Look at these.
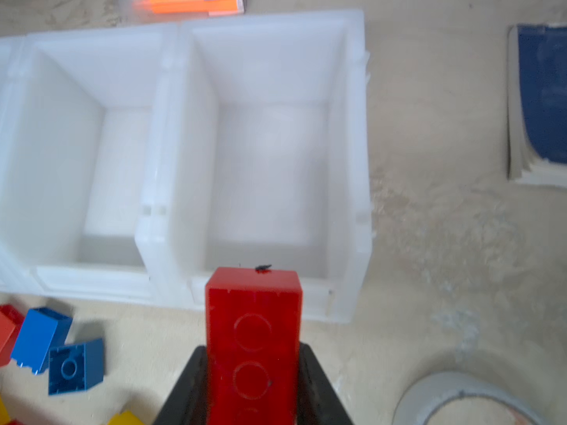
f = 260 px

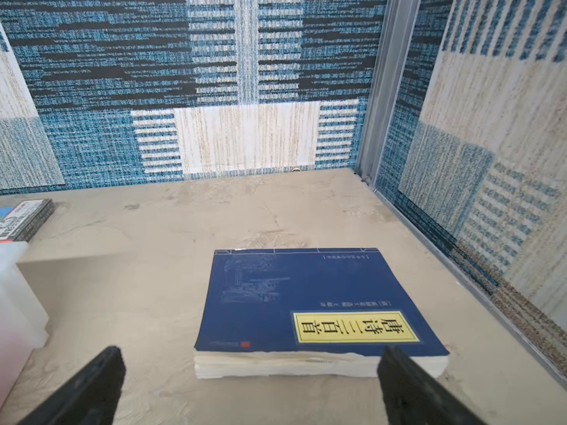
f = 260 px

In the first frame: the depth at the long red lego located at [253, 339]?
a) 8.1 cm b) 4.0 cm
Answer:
a)
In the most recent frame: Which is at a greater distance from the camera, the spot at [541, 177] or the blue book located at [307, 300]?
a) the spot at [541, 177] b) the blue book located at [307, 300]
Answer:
a)
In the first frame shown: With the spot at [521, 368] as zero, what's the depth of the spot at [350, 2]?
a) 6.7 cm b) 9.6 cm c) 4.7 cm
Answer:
a)
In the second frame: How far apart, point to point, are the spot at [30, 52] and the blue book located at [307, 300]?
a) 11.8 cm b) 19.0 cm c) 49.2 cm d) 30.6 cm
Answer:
c)
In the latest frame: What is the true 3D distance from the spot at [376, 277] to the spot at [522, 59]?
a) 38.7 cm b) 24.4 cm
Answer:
b)
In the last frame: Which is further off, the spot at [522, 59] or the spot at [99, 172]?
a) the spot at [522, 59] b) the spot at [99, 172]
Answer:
b)
